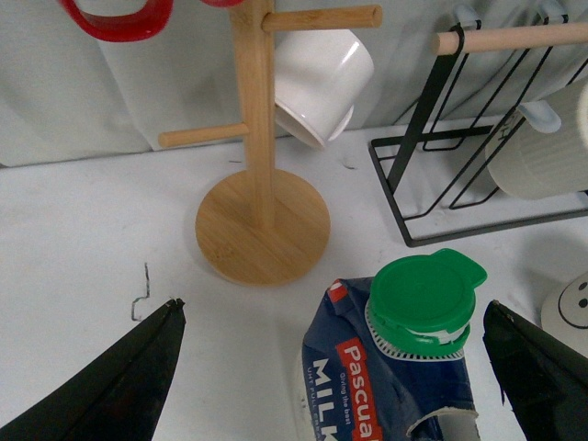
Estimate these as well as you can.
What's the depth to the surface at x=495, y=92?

36.8 cm.

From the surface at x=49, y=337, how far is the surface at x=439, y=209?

37.1 cm.

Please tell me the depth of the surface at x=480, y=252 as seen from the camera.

35.5 cm.

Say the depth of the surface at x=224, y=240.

33.2 cm.

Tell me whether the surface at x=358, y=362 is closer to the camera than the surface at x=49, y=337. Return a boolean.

True

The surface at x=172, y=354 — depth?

9.2 cm.

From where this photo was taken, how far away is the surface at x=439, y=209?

37.1 cm.

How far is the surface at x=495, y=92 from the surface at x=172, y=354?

39.9 cm.

